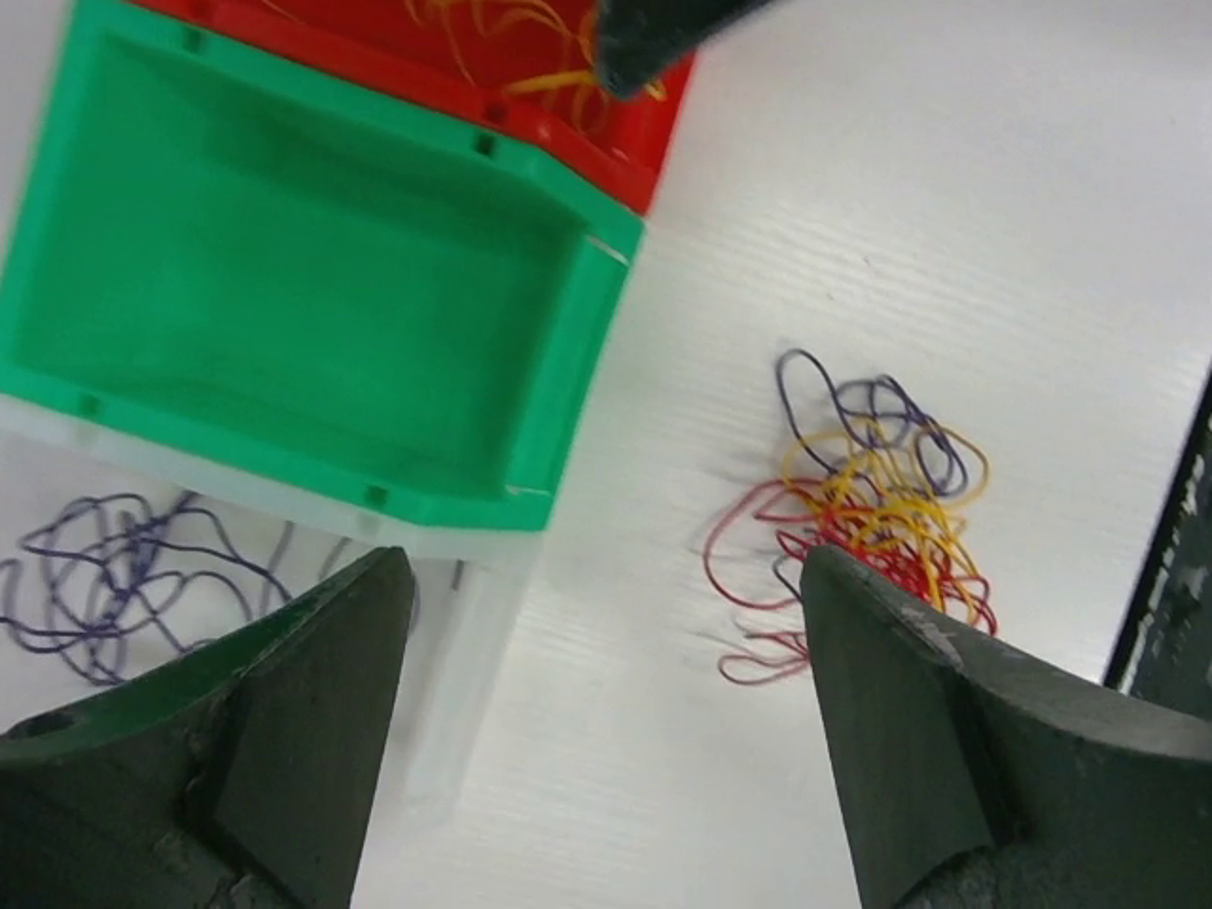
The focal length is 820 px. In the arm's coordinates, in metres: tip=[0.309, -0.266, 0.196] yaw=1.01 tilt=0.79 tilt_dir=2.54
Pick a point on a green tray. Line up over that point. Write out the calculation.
Green tray: pixel (315, 275)
Where the gripper would land: (589, 460)
Gap right in the picture ≈ -0.107 m
Gap up in the picture ≈ 0.074 m
Picture right, in the arm's axes = (cos(yaw), sin(yaw)) = (cos(1.01), sin(1.01)) = (0.532, 0.847)
Picture up, in the arm's axes = (-sin(yaw), cos(yaw)) = (-0.847, 0.532)
Move = gap right × picture right + gap up × picture up = -0.107 × (0.532, 0.847) + 0.074 × (-0.847, 0.532) = (-0.120, -0.051) m
Target = tip + move = (0.309, -0.266) + (-0.120, -0.051) = (0.189, -0.317) m
Length of the move = √((-0.120)² + (-0.051)²) = 0.130 m
Already lined up (within 0.02 m)? 0.130 ≥ 0.02, so no
